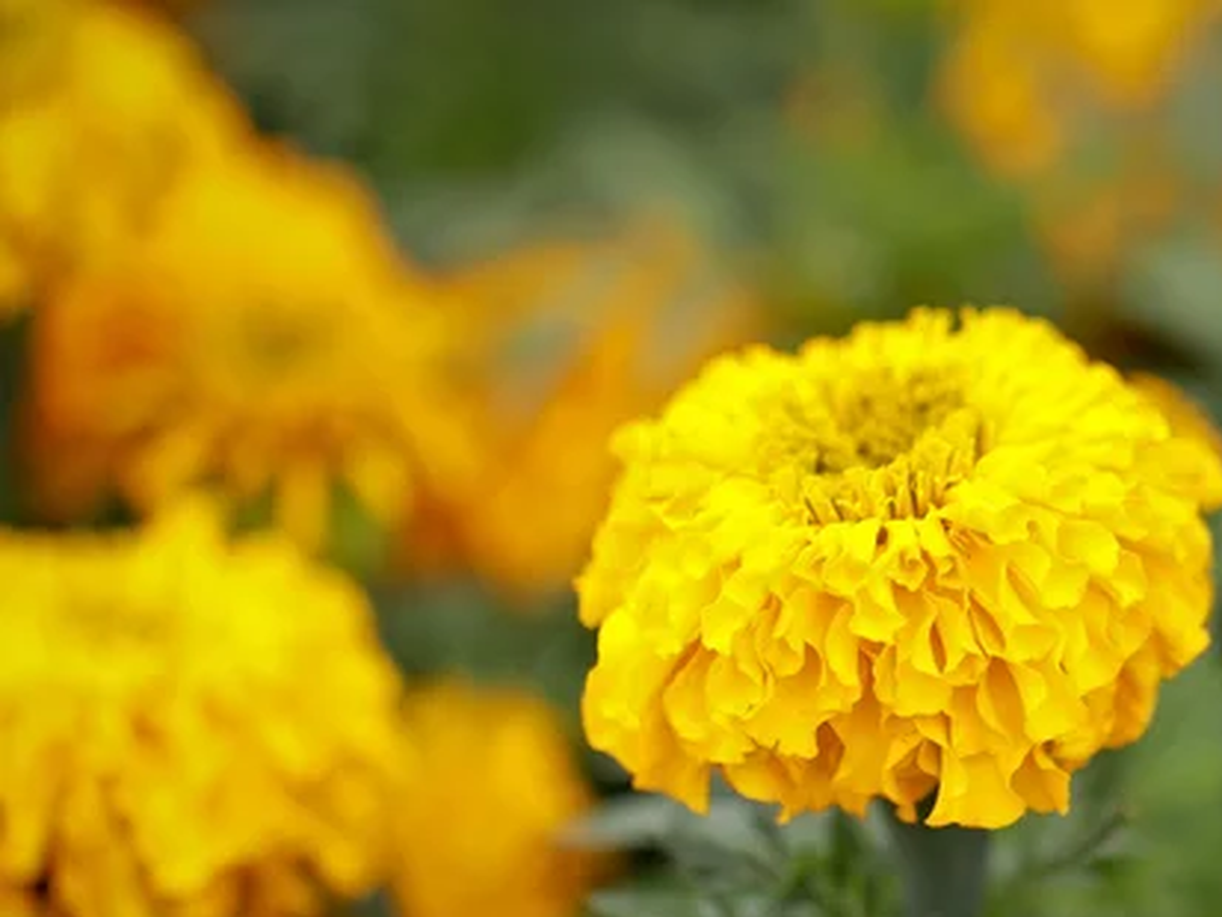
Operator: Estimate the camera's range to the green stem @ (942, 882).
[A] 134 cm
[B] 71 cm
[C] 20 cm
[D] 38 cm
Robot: D
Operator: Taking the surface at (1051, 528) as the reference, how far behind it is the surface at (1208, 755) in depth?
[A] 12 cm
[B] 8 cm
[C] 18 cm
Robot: A
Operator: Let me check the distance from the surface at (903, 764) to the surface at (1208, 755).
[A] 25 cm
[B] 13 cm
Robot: B
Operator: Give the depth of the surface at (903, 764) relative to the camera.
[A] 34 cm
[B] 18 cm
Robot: A
